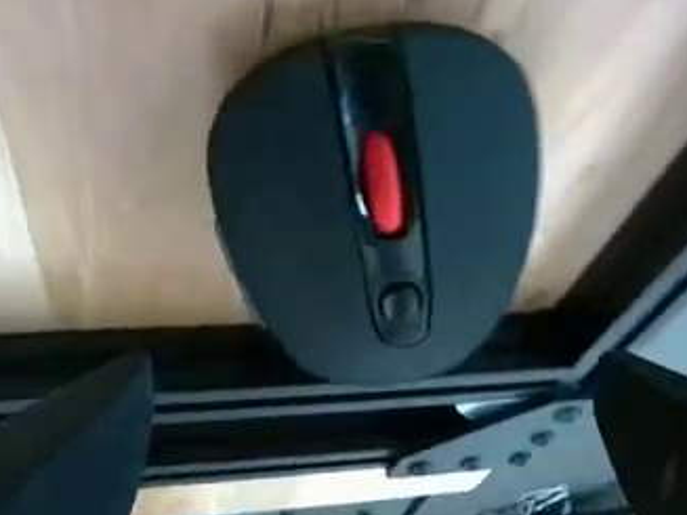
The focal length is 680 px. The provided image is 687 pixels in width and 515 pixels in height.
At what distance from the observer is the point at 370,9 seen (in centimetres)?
10.6

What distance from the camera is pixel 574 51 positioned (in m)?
0.120

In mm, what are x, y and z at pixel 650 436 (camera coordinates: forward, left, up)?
(91, -41, -24)

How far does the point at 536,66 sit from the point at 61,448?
0.098m

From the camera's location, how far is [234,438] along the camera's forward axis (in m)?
0.186

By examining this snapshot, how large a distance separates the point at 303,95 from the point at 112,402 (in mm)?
53

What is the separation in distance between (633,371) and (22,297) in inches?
5.00

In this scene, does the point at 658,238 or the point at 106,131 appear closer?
the point at 106,131

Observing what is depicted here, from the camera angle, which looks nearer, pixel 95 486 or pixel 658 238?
pixel 95 486

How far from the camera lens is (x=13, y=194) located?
0.127 metres

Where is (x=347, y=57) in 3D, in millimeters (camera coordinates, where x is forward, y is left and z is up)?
(102, -1, 30)

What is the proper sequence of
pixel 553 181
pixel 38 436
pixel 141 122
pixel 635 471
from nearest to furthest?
1. pixel 38 436
2. pixel 635 471
3. pixel 141 122
4. pixel 553 181

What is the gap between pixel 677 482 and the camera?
8.6 cm

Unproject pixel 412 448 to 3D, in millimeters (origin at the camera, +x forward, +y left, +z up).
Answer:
(196, -20, -55)

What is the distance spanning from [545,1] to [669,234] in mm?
73

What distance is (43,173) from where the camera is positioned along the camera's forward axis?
0.404 feet

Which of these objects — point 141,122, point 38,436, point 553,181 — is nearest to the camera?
point 38,436

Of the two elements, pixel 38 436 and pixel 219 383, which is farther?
pixel 219 383

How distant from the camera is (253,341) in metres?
0.174

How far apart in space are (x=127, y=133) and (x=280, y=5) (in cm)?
3.5

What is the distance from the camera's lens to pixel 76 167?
0.123m

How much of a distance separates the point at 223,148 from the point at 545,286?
0.342ft

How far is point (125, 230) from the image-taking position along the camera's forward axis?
13.9 cm
